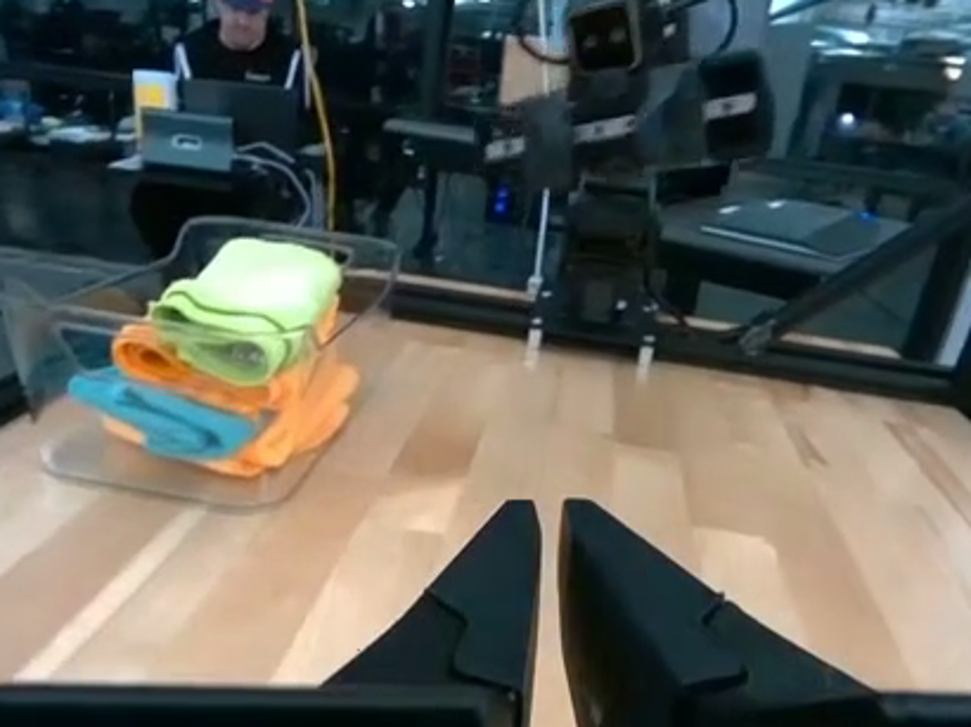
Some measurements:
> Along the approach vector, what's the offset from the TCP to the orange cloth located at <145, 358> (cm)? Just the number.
30.0
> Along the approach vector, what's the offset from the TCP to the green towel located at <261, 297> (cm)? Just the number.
32.8
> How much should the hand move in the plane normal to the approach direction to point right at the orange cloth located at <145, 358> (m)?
left 0.192, down 0.062
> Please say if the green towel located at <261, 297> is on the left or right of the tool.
left
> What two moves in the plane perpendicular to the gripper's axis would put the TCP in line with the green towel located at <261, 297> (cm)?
left 13.4, down 3.5
